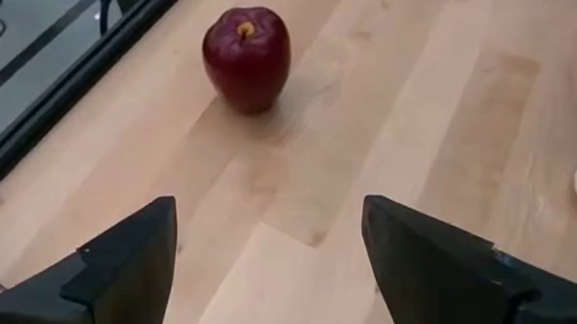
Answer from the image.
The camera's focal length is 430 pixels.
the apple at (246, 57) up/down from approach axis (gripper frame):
up 11 millimeters
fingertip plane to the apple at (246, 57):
221 millimeters
